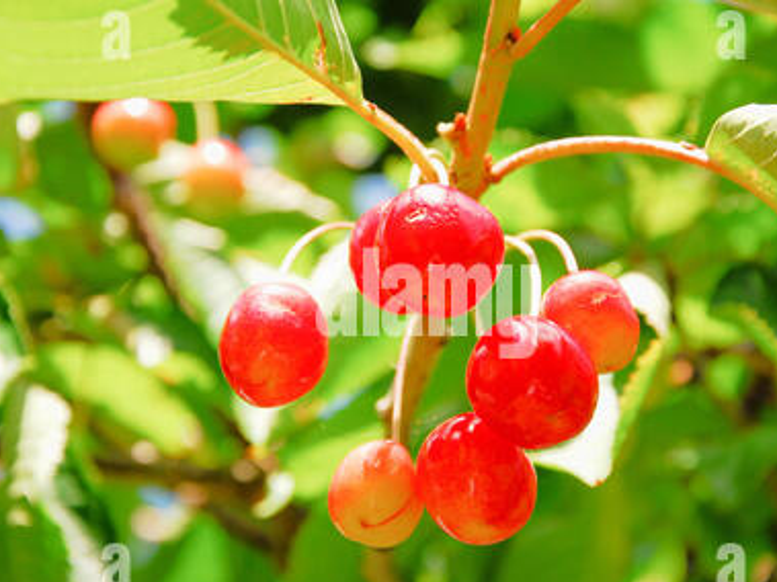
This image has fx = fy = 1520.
The distance from the pale yellow unripe cherry at pixel (376,494) to the surface at (341,503) is 0.8 centimeters.
The Euclidean distance from the red cherry at pixel (532,382) to the ripe cherry at pixel (474,482) measures 1.9 centimeters.
Comparing the surface at (33,533) with the ripe cherry at pixel (474,482), the nearer to the camera is the ripe cherry at pixel (474,482).
The image puts the red cherry at pixel (532,382) at a depth of 22.7 centimeters.
From where the picture was taken, the pale yellow unripe cherry at pixel (376,494) is about 24.4 centimeters away.
Along the camera's viewing axis, the surface at (472,480) is 23.4 centimeters out.
The z-distance from the camera to the surface at (466,509) is 23.5 centimeters.
The vector from the surface at (33,533) to the surface at (466,509) has a length of 11.9 centimeters.
